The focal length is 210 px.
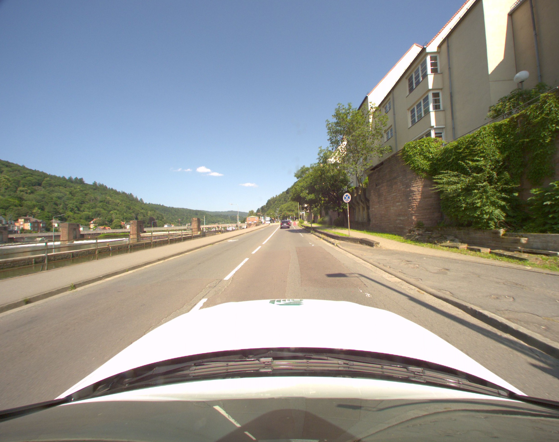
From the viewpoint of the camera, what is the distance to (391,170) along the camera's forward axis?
1459 cm

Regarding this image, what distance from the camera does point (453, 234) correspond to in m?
9.52

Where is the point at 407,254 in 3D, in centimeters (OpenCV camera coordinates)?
(476, 133, 803)

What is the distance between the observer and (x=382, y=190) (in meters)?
16.1

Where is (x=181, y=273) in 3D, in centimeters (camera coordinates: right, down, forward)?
(-326, 168, 666)

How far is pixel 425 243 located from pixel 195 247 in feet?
43.9

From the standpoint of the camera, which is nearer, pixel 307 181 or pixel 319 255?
pixel 319 255

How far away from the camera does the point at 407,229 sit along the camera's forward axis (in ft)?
43.3

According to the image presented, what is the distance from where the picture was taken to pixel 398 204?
45.9ft

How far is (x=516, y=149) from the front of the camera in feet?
24.5

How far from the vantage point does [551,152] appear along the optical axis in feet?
21.8

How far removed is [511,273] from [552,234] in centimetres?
281

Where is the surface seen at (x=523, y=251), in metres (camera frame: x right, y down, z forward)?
(7.77, 1.00, 6.76)

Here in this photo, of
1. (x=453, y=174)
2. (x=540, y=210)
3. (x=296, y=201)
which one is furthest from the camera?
(x=296, y=201)

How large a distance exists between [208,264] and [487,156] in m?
11.7

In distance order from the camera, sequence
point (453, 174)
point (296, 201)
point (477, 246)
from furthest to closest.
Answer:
point (296, 201)
point (453, 174)
point (477, 246)

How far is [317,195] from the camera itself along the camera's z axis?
24246 millimetres

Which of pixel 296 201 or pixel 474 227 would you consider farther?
pixel 296 201

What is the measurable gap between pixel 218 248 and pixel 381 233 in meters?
11.6

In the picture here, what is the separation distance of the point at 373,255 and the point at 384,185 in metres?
9.31

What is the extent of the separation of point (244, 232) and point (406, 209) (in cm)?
2224

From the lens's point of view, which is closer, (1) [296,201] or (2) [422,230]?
(2) [422,230]

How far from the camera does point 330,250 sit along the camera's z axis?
34.0ft
